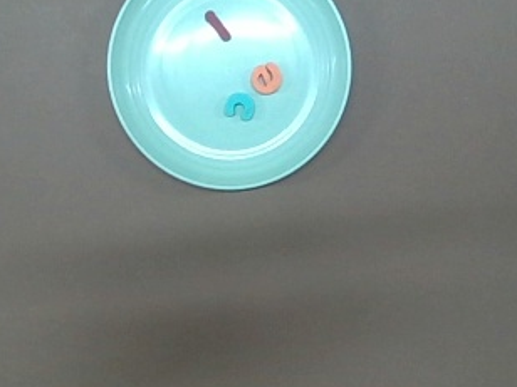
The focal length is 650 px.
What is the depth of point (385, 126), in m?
0.559
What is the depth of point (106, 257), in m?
0.570
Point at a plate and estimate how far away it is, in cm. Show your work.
Pixel: (229, 52)
Opposite edges: (108, 66), (349, 66)
Size in the image = 349 - 108 = 241 px
Actual size ≈ 19.7 cm
Distance = focal length × actual size / size in the image = 650 × 19.7 / 241 = 53.1 cm
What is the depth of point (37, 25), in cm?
54.6
